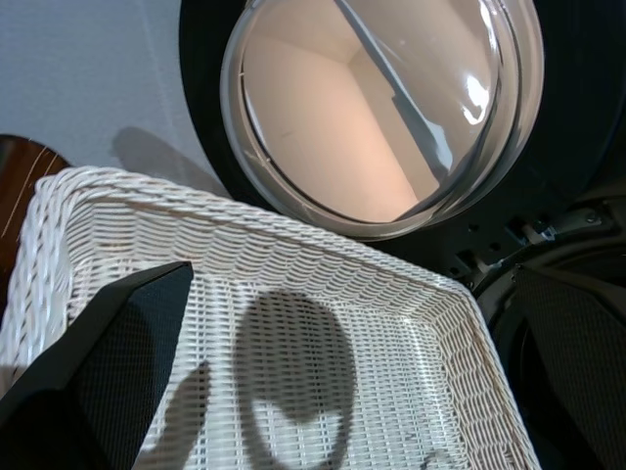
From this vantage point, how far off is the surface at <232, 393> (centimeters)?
roughly 28 cm

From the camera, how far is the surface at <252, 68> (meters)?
roughly 0.31 m

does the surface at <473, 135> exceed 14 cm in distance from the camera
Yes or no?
yes

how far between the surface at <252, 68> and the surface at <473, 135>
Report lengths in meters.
roughly 0.19 m

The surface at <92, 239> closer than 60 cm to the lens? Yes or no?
yes

